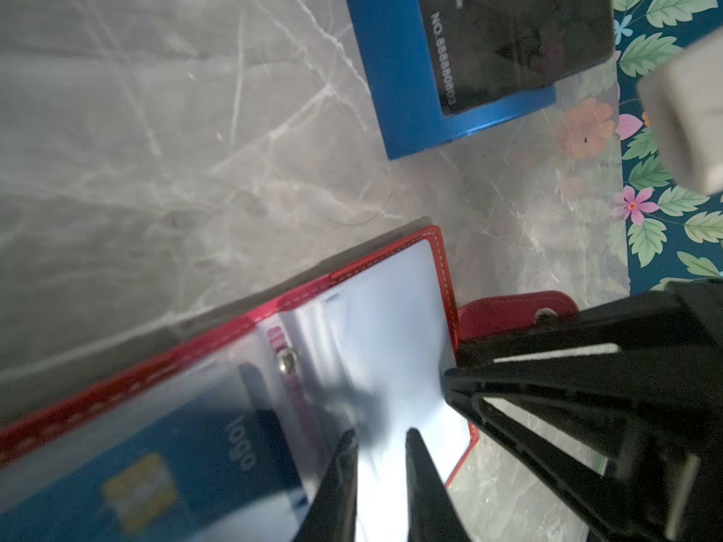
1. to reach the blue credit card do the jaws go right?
No
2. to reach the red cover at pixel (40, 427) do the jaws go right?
No
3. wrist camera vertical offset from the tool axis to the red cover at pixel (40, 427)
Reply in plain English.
To line the gripper up with the red cover at pixel (40, 427) in its own frame, it must move 1.6 in up.
